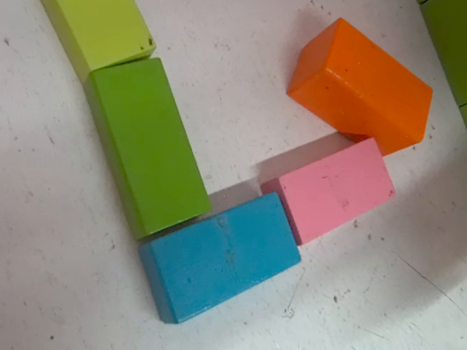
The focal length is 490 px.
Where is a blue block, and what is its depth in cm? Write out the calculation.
Position in the image: (219, 253)
Edge pixels: (150, 286), (292, 232)
Size in the image = sqrt((292 - 150)^2 + (286 - 232)^2) = 152 px
Physical size: about 6.1 cm
Depth = focal length * physical size / size in the image = 490 * 6.1 / 152 = 19.7 cm
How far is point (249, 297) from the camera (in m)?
0.202
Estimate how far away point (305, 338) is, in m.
0.208
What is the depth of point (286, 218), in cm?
20.5
